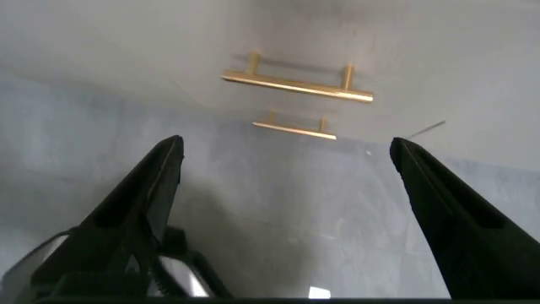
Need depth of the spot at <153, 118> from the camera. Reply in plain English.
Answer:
The image puts the spot at <153, 118> at a depth of 77.2 cm.
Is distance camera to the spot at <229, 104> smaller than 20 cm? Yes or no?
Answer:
No
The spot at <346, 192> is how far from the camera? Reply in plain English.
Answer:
The depth of the spot at <346, 192> is 70.3 cm.
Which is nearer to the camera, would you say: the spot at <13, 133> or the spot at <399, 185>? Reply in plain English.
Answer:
Comparing the spot at <13, 133> with the spot at <399, 185>, the nearer to the camera is the spot at <399, 185>.
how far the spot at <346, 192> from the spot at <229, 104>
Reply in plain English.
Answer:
The estimated distance from the spot at <229, 104> to the spot at <346, 192> is 39.3 cm.
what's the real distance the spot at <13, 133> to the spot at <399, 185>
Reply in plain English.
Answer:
Measured point to point, the spot at <13, 133> and the spot at <399, 185> are 109.2 cm apart.
